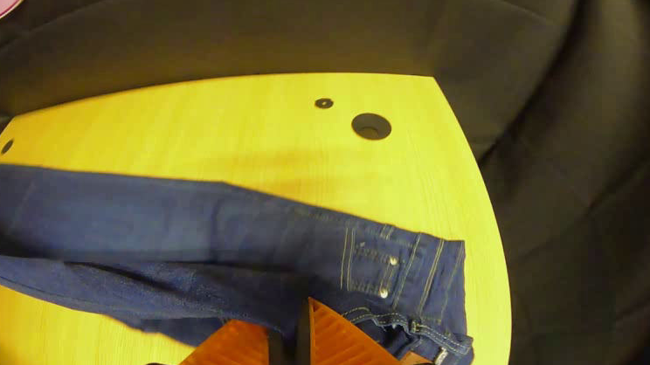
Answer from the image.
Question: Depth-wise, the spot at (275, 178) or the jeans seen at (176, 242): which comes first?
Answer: The jeans seen at (176, 242)

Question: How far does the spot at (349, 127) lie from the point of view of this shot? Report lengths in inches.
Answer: 14.5 in

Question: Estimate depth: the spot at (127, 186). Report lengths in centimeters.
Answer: 27.9 cm

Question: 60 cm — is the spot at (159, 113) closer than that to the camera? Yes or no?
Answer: Yes

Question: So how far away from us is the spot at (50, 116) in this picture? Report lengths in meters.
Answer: 0.393 m

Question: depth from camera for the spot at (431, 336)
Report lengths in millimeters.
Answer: 178 mm

